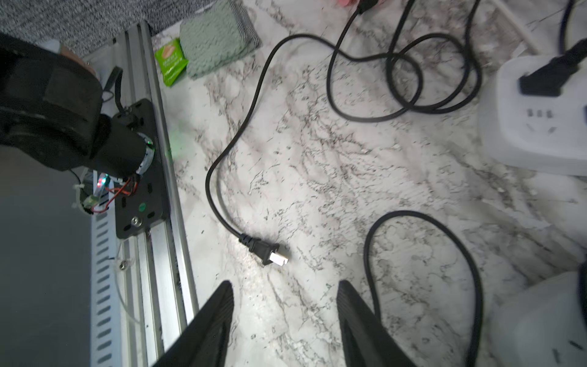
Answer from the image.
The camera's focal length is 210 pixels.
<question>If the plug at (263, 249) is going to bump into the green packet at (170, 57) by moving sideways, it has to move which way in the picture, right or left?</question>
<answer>Left</answer>
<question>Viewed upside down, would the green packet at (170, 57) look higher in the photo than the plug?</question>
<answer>No</answer>
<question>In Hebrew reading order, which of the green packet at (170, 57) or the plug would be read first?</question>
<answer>The plug</answer>
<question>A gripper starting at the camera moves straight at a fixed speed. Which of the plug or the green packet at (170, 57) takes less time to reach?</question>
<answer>The plug</answer>
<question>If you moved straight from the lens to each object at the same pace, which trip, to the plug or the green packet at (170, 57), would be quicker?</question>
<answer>The plug</answer>
